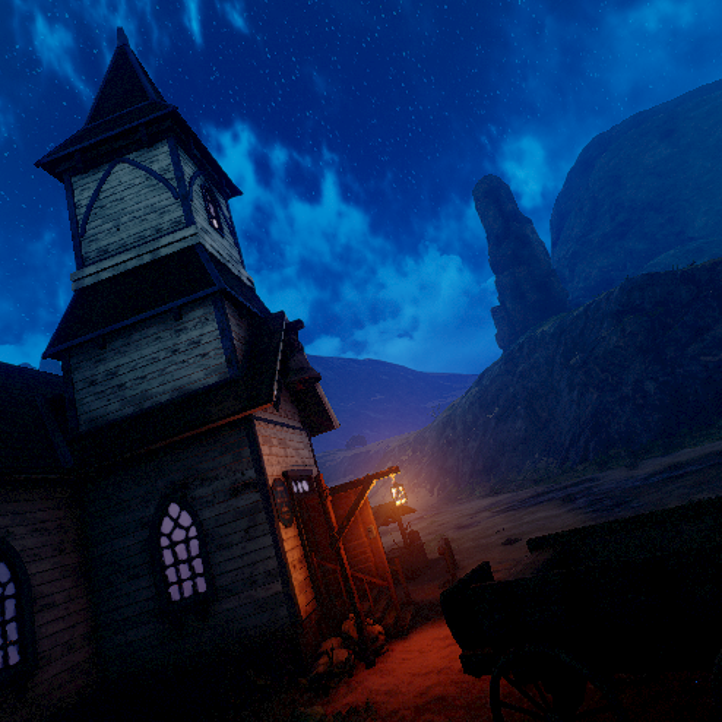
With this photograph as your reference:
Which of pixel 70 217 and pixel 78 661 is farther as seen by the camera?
pixel 70 217

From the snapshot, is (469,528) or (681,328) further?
(681,328)

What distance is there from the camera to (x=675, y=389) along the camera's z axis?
1124 inches

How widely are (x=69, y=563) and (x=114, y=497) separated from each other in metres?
1.35

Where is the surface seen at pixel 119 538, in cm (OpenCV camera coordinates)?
(-492, 360, 984)

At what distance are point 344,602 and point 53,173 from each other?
44.2ft

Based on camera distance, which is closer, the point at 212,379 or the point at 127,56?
the point at 212,379

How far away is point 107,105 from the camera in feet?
46.1

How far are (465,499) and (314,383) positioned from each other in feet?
101

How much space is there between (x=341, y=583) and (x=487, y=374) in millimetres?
52768

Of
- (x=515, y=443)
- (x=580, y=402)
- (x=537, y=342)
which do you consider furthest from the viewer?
(x=537, y=342)

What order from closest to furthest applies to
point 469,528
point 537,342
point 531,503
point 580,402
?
point 469,528 → point 531,503 → point 580,402 → point 537,342

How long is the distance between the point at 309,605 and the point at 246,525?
6.74 ft

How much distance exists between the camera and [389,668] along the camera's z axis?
7992 millimetres

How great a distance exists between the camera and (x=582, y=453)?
31.6 metres

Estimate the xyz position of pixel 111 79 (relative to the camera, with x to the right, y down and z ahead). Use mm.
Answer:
(-7901, -8933, 14736)

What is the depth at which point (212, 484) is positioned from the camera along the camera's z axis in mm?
9687

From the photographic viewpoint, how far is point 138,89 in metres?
14.0

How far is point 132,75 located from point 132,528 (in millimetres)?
13461

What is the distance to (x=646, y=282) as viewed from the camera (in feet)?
124

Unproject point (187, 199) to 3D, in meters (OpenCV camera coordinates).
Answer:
(-4.42, -4.13, 11.93)

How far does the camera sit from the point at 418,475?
5154 cm

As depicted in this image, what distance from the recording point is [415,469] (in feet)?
175
